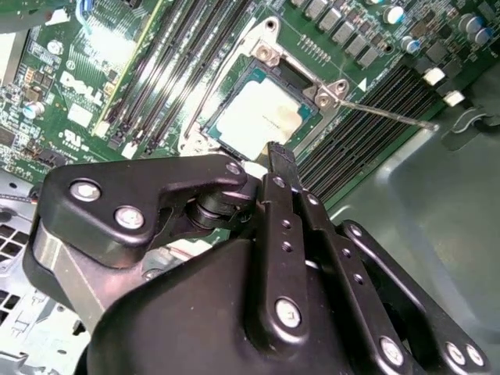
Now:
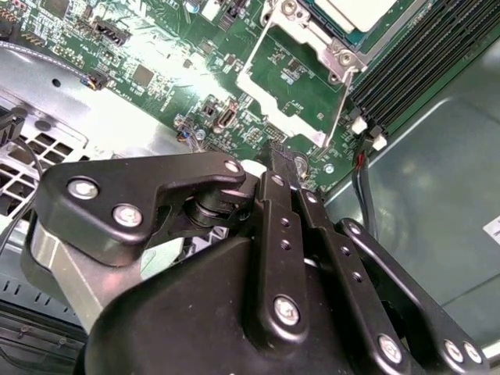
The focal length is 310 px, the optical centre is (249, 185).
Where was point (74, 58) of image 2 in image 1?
[24, 173]
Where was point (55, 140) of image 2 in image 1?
[14, 229]
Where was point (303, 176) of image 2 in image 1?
hidden
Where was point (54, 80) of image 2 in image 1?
[11, 184]
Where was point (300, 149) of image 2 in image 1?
hidden
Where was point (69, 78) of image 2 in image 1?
[23, 183]
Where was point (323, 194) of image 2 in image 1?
hidden
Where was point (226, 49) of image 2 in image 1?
hidden
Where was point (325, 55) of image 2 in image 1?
hidden
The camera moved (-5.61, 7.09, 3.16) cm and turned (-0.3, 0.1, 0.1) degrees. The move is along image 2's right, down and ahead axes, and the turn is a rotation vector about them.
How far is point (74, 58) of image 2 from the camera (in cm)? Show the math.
Same point in image 1: (24, 173)
Lens distortion: small
Without the rotation = (24, 173) rotated by (0.3, -0.1, -0.1) degrees = (23, 172)
Parallax in y = 172 - 58 = 114 px
Pixels from centre = 172 - 185 = -13 px
Depth = (focal length · move down - pixels from centre · move ahead) / parallax = (310 · 7.09 - (-13) · 3.16) / 114 = (2197.9 - (-41.08)) / 114 = 2238.98 / 114 = 19.6 cm
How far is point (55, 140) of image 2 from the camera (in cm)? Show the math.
Same point in image 1: (14, 229)
Lens distortion: small
Without the rotation = (14, 229) rotated by (0.3, -0.1, -0.1) degrees = (13, 228)
Parallax in y = 228 - 140 = 88 px
Pixels from centre = 228 - 185 = 43 px
Depth = (focal length · move down - pixels from centre · move ahead) / parallax = (310 · 7.09 - 43 · 3.16) / 88 = (2197.9 - 135.88) / 88 = 2062.02 / 88 = 23.4 cm
